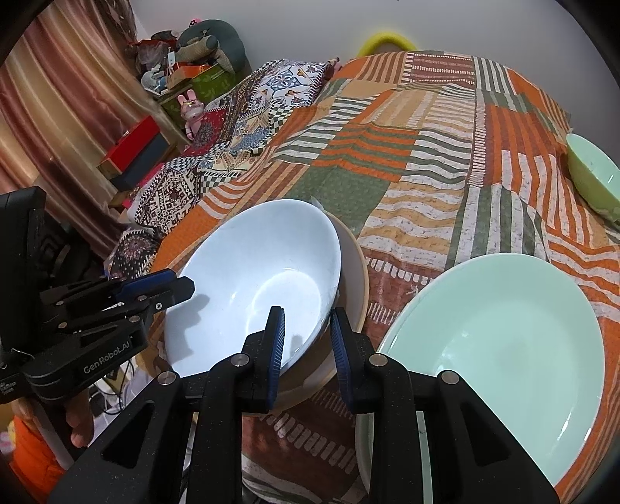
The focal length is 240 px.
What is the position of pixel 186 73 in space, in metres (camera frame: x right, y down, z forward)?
(-0.655, -1.032, 0.926)

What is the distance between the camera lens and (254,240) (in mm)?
183

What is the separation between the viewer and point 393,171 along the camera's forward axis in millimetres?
247

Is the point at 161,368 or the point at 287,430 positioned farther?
the point at 161,368

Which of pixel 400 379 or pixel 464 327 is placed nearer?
pixel 400 379

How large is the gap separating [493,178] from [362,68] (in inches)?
22.95

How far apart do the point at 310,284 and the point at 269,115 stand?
1.784 ft

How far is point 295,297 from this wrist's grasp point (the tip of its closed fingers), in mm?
34

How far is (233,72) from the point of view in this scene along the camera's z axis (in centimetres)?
113.5

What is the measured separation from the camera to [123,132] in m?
1.065

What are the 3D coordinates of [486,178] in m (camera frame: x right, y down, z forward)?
(0.189, -0.082, 0.184)

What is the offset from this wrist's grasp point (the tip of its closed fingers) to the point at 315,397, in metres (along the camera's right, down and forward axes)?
(0.007, 0.056, 0.011)

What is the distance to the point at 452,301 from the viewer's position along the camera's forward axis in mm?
126

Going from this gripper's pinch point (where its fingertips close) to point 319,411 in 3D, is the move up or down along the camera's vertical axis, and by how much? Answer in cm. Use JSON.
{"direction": "down", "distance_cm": 6.3}

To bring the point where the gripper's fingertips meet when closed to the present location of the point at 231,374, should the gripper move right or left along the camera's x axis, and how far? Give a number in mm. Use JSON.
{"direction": "left", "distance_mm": 24}

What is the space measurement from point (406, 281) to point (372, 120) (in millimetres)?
273

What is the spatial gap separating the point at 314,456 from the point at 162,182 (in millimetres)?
768

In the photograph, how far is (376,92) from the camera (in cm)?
44.3

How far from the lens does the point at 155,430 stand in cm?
4.3

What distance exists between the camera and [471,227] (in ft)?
0.511

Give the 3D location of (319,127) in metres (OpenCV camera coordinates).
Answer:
(0.026, -0.208, 0.344)

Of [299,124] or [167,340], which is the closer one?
[167,340]

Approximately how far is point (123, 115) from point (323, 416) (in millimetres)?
1781

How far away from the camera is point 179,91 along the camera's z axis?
40.81 inches

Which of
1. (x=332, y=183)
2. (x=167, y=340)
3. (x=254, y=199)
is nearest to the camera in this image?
(x=167, y=340)

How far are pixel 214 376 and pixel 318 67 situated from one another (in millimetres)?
791

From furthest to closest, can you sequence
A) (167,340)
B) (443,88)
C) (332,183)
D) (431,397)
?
(443,88)
(332,183)
(167,340)
(431,397)
